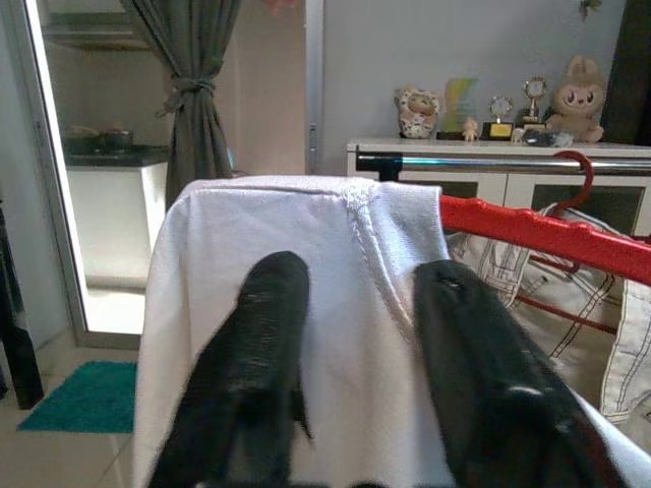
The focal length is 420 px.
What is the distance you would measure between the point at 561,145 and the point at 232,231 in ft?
3.335

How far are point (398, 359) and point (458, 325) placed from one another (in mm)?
27

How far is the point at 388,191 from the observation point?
4.32 inches

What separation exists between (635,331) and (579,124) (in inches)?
36.66

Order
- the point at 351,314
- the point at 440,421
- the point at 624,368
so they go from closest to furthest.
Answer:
1. the point at 440,421
2. the point at 351,314
3. the point at 624,368

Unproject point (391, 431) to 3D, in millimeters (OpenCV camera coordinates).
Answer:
(14, 42, 93)

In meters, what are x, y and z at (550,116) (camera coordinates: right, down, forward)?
(0.619, -0.356, 1.166)

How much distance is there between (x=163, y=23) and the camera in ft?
3.606

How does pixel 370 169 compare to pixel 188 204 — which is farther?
pixel 370 169

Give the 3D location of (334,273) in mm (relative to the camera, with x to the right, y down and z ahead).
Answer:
(1, 8, 109)

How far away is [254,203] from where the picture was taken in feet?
0.399

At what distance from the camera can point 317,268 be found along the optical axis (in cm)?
11.0

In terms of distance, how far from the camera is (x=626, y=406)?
1.398ft

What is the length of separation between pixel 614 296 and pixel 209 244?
0.479 m

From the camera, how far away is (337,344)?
0.348ft

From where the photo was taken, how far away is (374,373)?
9.9cm

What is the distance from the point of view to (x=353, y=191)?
110 millimetres

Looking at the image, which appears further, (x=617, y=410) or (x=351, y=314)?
(x=617, y=410)

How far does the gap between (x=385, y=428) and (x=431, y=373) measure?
0.084 ft

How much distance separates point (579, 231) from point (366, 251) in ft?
0.306

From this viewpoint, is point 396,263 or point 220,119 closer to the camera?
point 396,263

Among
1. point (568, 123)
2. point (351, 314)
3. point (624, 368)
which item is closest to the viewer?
point (351, 314)

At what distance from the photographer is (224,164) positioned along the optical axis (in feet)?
3.981
